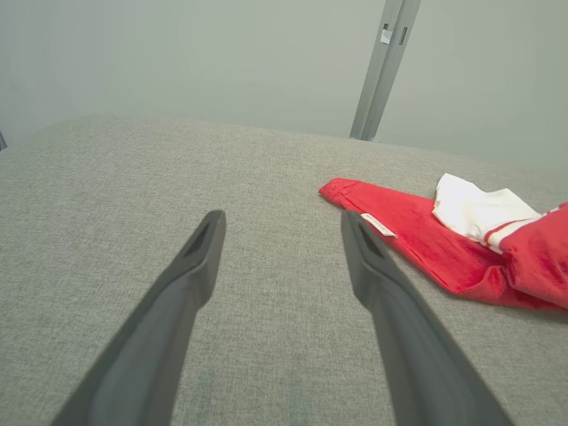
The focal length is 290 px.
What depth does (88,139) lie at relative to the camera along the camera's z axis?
33.2 cm

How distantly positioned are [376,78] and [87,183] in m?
0.633

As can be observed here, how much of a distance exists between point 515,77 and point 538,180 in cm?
42.8

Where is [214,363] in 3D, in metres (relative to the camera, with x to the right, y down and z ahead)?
(-0.038, 0.083, 0.159)

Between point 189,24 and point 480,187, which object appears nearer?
point 480,187

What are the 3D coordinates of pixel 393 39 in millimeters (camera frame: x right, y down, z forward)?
(238, -377, 618)

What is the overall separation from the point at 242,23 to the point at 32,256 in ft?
1.935

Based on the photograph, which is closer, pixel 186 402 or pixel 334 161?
pixel 186 402

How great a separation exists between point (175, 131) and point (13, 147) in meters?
0.189

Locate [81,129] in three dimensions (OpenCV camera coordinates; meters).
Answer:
(-0.261, -0.107, 0.355)

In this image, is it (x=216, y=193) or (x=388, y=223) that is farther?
(x=216, y=193)

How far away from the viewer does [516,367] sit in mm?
178

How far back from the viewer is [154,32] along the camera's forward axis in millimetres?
595

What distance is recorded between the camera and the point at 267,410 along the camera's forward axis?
0.147 meters

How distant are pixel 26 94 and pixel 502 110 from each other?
1188mm

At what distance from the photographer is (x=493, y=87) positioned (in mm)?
676

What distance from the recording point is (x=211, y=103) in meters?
0.693

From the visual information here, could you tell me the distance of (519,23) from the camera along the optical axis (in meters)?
0.589

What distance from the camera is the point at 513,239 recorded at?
207 millimetres

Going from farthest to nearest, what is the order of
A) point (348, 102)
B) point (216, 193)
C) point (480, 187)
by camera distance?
point (348, 102)
point (480, 187)
point (216, 193)

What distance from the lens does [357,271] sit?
8.8 cm

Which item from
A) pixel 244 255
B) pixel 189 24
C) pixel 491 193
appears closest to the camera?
pixel 244 255

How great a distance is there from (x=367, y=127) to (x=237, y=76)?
0.348m
